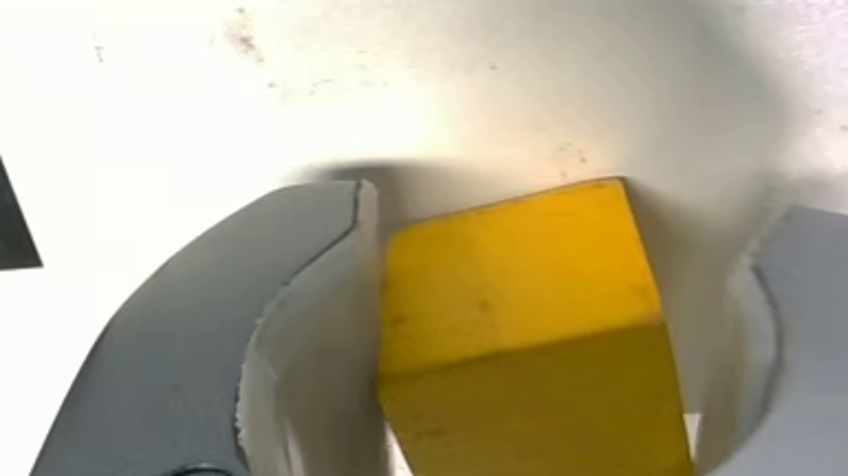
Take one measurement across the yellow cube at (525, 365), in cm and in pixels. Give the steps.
Real span ~ 3.8 cm
Edge pixels: (381, 401), (666, 332)
Apparent span = sqrt((666 - 381)**2 + (401 - 332)**2) = 293 px
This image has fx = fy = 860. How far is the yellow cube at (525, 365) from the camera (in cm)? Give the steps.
Distance from the camera = focal length * real span / apparent span = 860 * 3.8 / 293 = 11.2 cm
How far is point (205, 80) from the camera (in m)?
0.135
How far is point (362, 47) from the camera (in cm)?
13.0
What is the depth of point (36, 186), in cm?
14.9
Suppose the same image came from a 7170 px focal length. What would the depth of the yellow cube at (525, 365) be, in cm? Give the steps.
Distance from the camera = focal length * real span / apparent span = 7170 * 3.8 / 293 = 93.0 cm
